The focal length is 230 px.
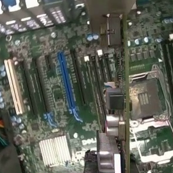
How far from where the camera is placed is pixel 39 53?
369 mm

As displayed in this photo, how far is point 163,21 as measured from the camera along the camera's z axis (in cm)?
35.7

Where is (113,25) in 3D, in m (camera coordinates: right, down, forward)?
(0.015, -0.034, 0.126)

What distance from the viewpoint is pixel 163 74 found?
0.364 meters

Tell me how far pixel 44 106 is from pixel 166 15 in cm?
24.2

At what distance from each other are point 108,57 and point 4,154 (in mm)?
207

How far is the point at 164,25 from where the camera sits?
0.360 m

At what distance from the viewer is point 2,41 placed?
36.9cm

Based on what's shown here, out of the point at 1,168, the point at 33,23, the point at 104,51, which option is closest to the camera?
the point at 1,168

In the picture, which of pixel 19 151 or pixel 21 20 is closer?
pixel 21 20

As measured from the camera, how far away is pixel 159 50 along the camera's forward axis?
1.189 ft

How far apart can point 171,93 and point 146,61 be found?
0.218ft

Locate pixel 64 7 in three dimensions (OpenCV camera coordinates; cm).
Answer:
(-2.7, -9.7, 28.5)

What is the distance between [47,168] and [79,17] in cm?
24.9

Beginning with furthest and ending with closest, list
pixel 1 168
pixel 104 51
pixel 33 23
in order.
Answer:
pixel 104 51
pixel 33 23
pixel 1 168

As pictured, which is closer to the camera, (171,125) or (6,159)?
(6,159)

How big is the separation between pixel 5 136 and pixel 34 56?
5.15 inches

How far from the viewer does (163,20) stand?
1.170 feet

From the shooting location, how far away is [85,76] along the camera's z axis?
1.201 ft

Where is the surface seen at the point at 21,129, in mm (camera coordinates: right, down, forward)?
(-105, 70, 374)

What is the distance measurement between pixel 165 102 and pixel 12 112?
0.809ft

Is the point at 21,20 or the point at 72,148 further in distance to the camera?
the point at 72,148

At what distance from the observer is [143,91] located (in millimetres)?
365
